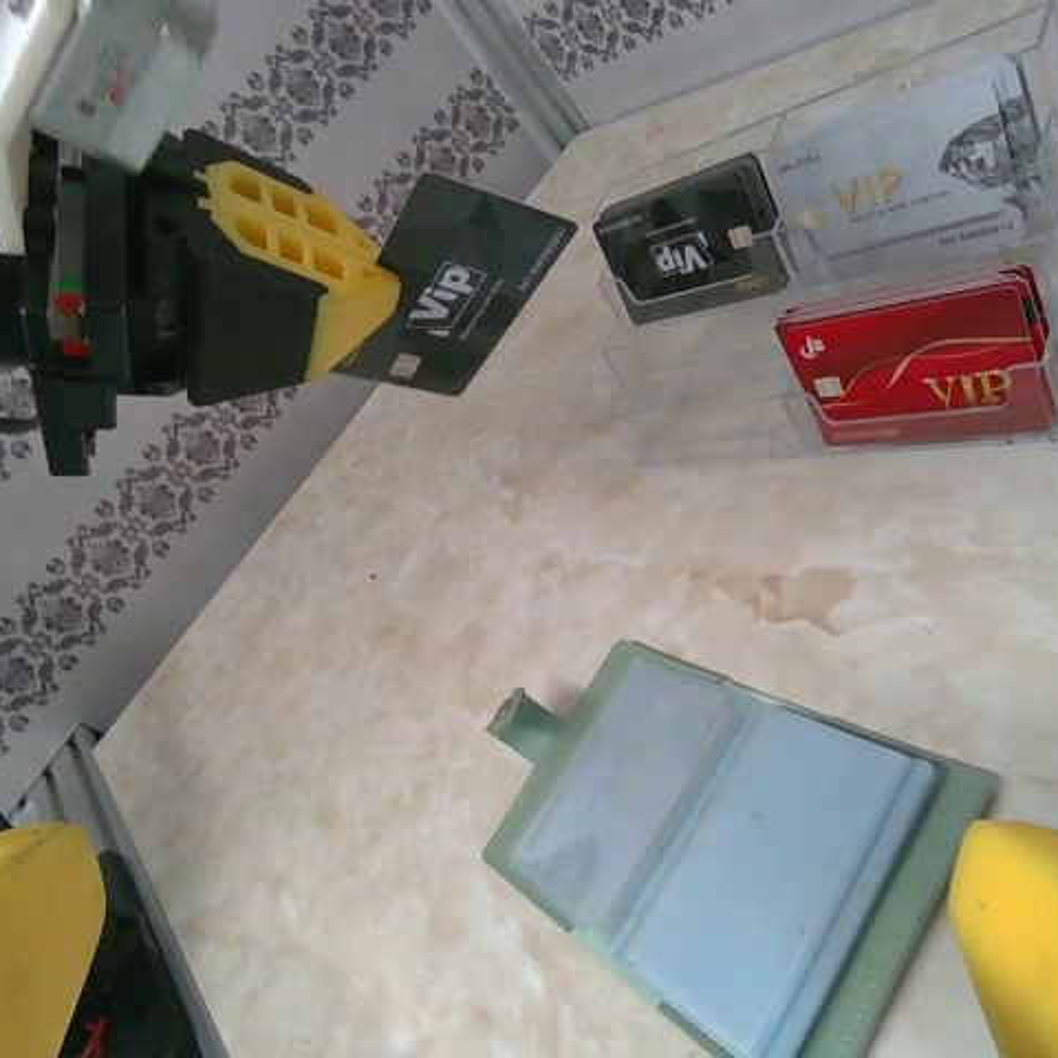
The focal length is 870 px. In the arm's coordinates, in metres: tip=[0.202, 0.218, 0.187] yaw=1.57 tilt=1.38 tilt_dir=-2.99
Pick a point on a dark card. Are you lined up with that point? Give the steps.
Dark card: pixel (459, 287)
Where the gripper would land if lowered straight down: below the picture
Error right in the picture ≈ -0.033 m
Error up in the picture ≈ 0.216 m
Picture right, in the arm's axes = (cos(yaw), sin(yaw)) = (cos(1.57), sin(1.57)) = (0.001, 1.000)
Picture up, in the arm's axes = (-sin(yaw), cos(yaw)) = (-1.000, 0.001)
Move = error right × picture right + error up × picture up = -0.033 × (0.001, 1.000) + 0.216 × (-1.000, 0.001) = (-0.216, -0.033) m
Goal = tip + move = (0.202, 0.218) + (-0.216, -0.033) = (-0.014, 0.185) m
Distance to move = √((-0.216)² + (-0.033)²) = 0.219 m
Lined up (within 0.02 m)? 0.219 ≥ 0.02, so no
